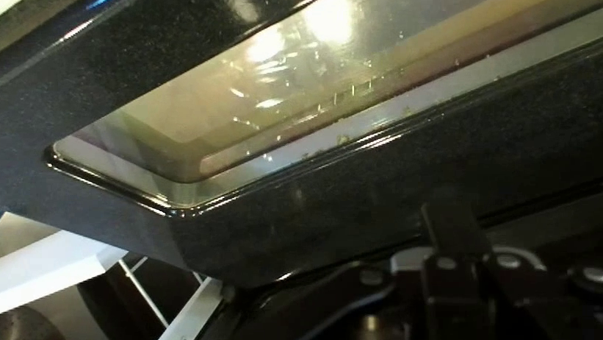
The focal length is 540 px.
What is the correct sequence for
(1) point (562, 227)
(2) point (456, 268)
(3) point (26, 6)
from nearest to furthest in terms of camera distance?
(2) point (456, 268), (3) point (26, 6), (1) point (562, 227)

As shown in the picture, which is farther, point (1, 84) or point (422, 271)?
point (1, 84)

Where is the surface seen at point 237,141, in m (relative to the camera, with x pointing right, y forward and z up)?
(-0.054, 0.471, 0.024)

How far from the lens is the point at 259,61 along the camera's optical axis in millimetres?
408

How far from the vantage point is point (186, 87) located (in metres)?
0.43

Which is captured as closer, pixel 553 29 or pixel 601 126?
pixel 553 29

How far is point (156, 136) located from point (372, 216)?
0.691 ft

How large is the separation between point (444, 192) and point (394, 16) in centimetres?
17.8

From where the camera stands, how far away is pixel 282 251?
0.57 meters

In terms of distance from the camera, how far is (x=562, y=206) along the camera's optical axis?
1.722 ft

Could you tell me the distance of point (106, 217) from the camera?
1.551ft

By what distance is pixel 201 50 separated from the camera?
0.30 meters

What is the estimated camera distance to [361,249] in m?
0.58

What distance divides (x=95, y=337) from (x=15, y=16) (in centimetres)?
87.8

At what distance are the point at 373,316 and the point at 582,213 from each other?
0.49 meters

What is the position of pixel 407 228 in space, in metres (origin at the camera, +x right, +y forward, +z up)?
(0.109, 0.540, -0.060)

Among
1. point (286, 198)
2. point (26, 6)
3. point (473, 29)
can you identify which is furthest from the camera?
point (286, 198)

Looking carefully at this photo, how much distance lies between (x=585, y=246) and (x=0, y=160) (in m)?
0.53

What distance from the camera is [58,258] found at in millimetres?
750

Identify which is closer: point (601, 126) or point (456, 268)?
point (456, 268)

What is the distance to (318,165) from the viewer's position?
0.43 m

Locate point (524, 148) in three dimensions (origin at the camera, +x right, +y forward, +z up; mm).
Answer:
(179, 418, 17)

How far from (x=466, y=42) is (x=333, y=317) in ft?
1.05
